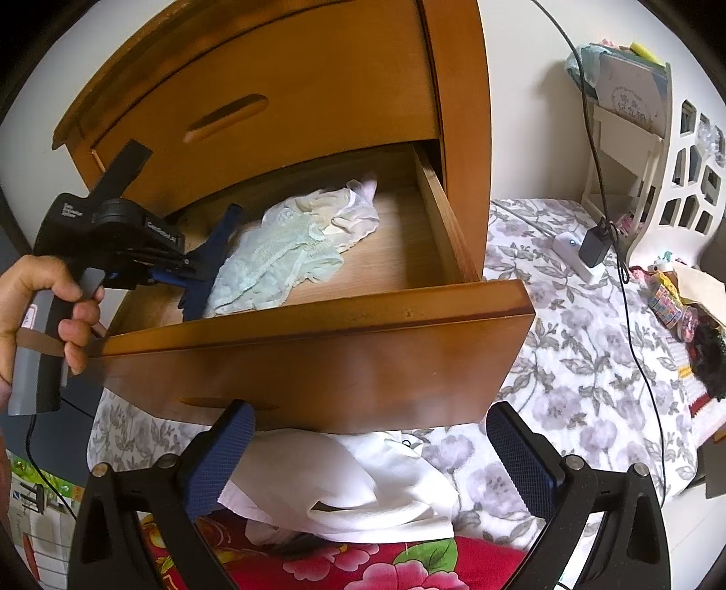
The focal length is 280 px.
Where along the depth axis is the spot at pixel column 601, row 294, counting from the camera?
Approx. 0.371 meters

Any idea how far the spot at pixel column 497, row 422 is from the spot at pixel column 213, row 269?
Approx. 0.284 meters

what depth is the spot at pixel column 494, row 500 at
Approx. 0.251 meters

what depth is the spot at pixel column 339, row 133 at
Approx. 0.209 meters

